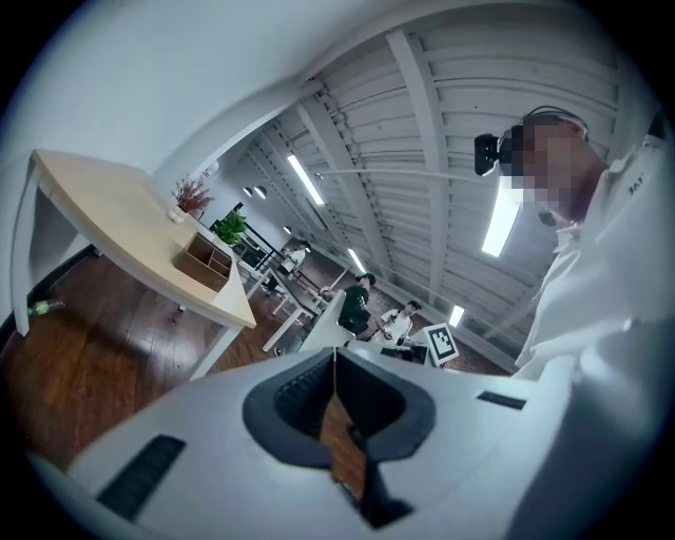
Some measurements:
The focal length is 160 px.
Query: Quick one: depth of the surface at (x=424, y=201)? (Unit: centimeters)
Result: About 210.6 centimeters.
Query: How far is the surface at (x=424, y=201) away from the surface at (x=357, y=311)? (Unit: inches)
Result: About 74.1 inches.
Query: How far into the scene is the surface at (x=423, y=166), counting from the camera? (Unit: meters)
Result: About 1.649 meters.
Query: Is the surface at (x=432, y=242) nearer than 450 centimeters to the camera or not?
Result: Yes.
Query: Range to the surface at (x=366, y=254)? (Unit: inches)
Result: About 191.0 inches.
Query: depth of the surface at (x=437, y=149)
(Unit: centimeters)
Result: About 110.4 centimeters.
